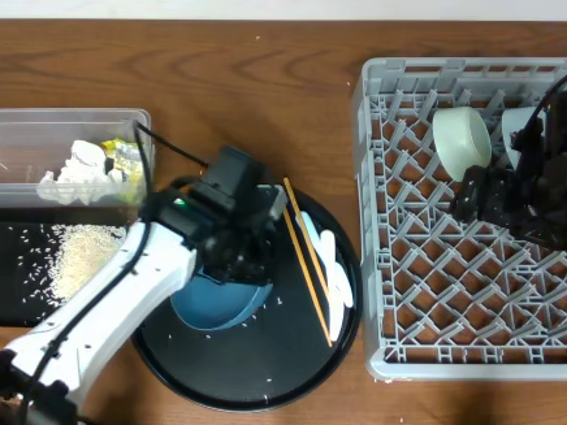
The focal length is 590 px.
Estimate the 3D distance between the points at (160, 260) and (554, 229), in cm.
45.7
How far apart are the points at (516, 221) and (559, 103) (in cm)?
13.7
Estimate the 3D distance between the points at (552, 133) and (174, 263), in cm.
39.9
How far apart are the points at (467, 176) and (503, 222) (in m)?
0.069
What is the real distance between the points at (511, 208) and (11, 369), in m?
0.533
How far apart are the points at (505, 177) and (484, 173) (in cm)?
2.6
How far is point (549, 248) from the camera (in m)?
0.700
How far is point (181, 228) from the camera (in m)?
0.545
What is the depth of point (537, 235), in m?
0.677
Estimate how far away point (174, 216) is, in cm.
55.4
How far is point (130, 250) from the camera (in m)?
0.517
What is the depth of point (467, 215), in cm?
70.0
